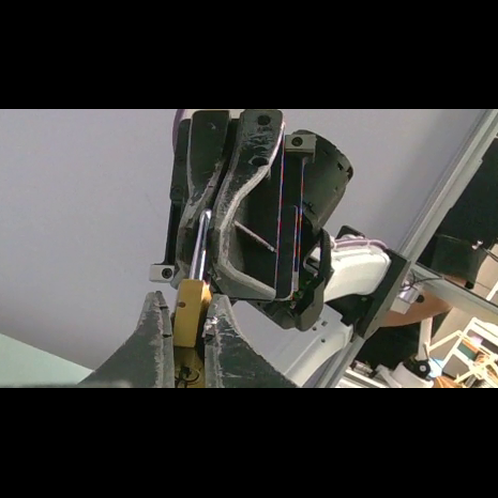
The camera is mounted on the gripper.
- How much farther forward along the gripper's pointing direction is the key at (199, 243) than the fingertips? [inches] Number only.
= 1.0
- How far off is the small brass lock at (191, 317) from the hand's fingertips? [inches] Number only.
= 1.1
